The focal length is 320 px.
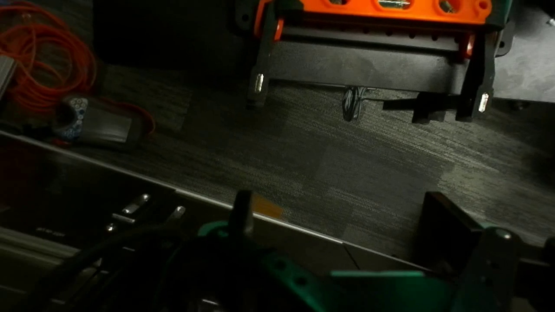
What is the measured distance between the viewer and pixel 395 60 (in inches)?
14.05

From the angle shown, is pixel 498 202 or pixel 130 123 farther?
pixel 498 202

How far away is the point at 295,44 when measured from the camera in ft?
1.138

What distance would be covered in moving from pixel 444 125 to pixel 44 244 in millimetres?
1275

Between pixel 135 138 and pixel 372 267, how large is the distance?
903mm

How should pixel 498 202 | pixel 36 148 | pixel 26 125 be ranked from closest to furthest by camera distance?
pixel 36 148, pixel 26 125, pixel 498 202

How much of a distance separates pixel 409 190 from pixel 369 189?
164mm

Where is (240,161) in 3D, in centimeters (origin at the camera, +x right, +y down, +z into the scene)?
(-14.3, 1.3, 119.4)

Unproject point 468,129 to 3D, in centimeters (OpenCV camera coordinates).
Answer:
(74.2, -11.0, 124.7)

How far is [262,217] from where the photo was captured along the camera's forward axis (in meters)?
1.057

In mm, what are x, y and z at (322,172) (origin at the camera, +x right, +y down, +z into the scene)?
(169, 56, 1226)

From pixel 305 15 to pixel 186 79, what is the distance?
0.905 meters

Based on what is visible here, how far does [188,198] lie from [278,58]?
0.732m

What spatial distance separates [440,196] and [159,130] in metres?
1.131

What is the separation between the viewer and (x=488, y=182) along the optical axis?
4.254 feet

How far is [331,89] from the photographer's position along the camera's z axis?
1.173m

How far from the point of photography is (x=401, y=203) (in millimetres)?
1275

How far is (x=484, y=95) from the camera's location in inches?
12.65

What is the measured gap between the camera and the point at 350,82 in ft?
1.177

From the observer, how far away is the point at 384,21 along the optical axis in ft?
1.036

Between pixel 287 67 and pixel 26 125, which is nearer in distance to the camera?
pixel 287 67

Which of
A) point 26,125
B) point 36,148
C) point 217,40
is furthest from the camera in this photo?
point 26,125
